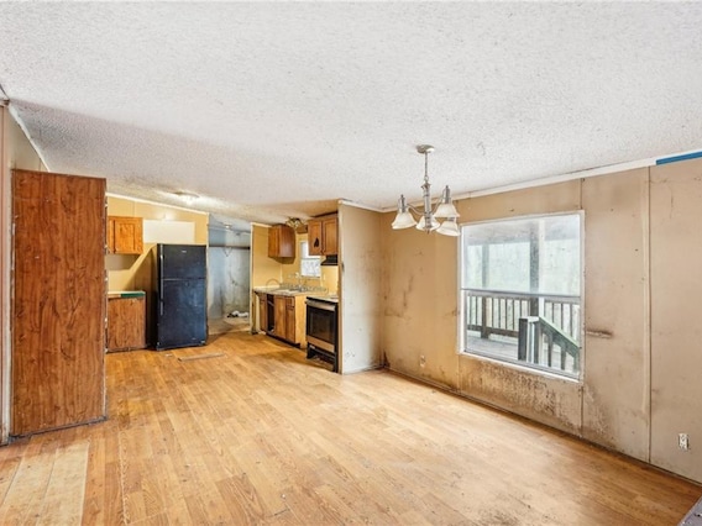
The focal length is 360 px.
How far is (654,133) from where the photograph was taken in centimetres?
221

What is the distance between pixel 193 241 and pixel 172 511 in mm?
5395

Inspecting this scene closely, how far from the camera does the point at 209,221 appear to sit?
7.34m

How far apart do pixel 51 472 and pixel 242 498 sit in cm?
133

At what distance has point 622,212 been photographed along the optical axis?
2798 mm

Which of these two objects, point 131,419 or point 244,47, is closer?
point 244,47

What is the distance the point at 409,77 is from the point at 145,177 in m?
3.86

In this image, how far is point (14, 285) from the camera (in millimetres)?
2613

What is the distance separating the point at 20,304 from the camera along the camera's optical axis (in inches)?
104

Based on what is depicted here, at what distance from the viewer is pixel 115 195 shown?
19.6 feet

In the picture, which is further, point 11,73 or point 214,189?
point 214,189

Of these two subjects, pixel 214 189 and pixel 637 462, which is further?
pixel 214 189

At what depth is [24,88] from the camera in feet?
7.01

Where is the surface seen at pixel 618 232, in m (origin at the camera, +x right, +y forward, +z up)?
(2.01, 2.82, 0.23)

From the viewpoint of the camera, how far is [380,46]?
1.50 metres

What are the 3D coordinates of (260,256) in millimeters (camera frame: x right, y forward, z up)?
(-1931, 7540, 145)

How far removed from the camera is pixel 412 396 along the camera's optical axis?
390 cm

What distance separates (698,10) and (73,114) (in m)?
3.39

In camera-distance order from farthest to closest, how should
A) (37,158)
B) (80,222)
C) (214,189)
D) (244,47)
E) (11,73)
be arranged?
(214,189) > (37,158) > (80,222) > (11,73) > (244,47)

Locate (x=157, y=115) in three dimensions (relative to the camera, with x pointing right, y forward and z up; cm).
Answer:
(-132, 240, 101)

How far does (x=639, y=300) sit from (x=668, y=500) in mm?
1251

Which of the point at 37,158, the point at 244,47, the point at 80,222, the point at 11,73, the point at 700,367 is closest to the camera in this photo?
the point at 244,47

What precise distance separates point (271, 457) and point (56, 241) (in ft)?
7.89
